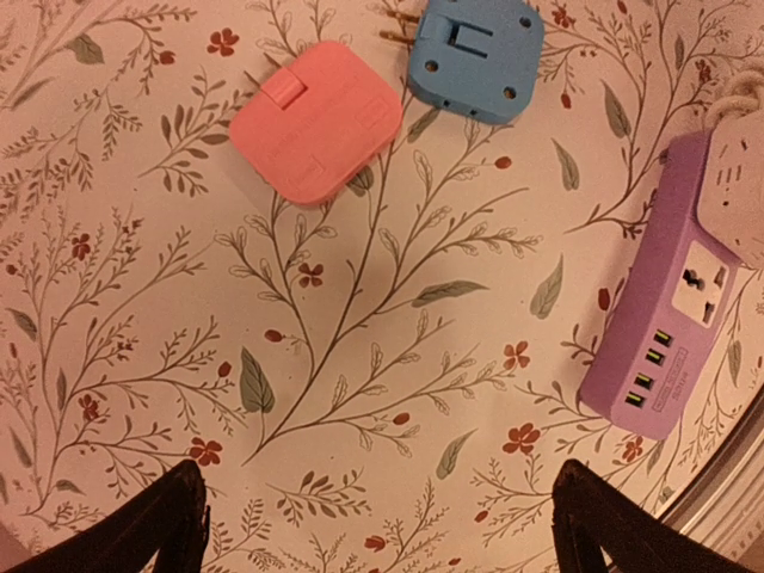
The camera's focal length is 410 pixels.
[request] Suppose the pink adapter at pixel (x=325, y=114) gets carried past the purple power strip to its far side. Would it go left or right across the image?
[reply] right
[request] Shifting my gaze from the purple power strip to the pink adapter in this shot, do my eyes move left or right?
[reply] left
